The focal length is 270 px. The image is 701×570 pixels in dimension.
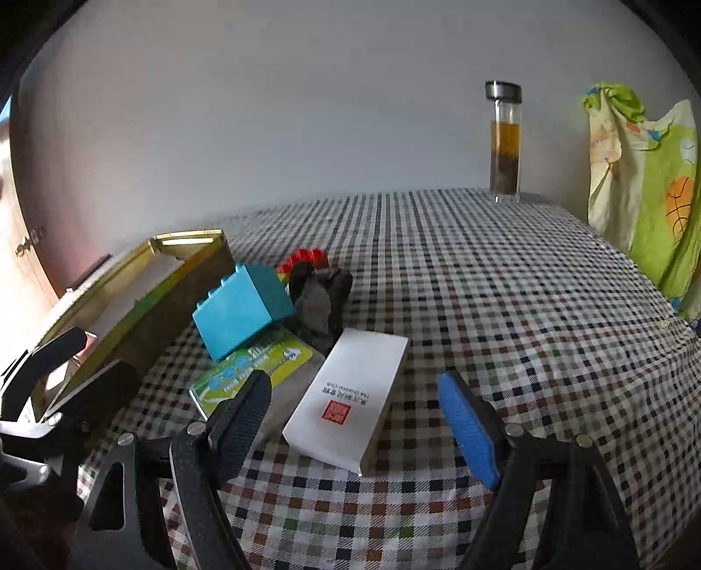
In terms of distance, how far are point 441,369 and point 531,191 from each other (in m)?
0.497

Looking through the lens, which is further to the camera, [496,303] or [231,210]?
[231,210]

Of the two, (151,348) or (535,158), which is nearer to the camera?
(151,348)

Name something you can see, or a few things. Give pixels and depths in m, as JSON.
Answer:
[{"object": "white box", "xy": [351, 395], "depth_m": 0.125}]

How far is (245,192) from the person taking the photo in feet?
1.539

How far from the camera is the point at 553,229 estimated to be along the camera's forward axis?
0.989 feet

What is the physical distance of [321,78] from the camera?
1.106 feet

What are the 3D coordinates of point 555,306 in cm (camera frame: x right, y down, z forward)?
(17.5, 0.4, 18.6)

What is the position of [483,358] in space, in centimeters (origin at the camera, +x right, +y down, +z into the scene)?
(8.5, 3.7, 16.1)

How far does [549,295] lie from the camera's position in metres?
0.197

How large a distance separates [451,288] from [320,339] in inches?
4.75

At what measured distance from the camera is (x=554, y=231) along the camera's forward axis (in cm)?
29.7

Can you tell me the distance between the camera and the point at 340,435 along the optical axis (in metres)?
0.109

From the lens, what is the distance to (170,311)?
0.204 metres

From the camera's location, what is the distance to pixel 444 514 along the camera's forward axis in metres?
0.091

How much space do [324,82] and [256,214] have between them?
276mm

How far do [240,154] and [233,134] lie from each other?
0.147 feet
